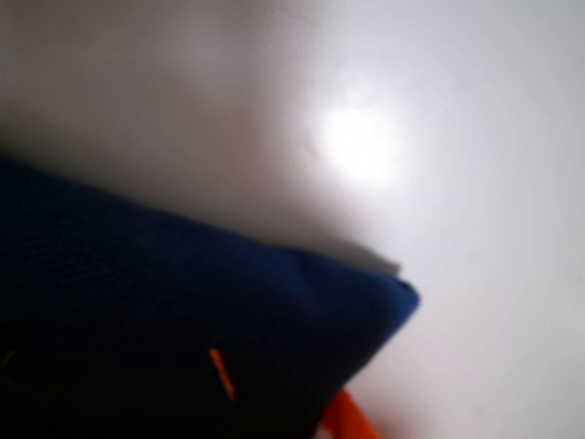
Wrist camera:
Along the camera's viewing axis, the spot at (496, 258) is 6.9 cm out.
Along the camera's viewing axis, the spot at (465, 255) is 6.9 cm out.
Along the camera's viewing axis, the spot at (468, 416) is 9.4 cm out.
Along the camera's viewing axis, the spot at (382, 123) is 5.6 cm out.
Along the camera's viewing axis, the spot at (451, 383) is 8.6 cm out.
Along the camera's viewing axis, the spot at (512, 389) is 8.9 cm out.
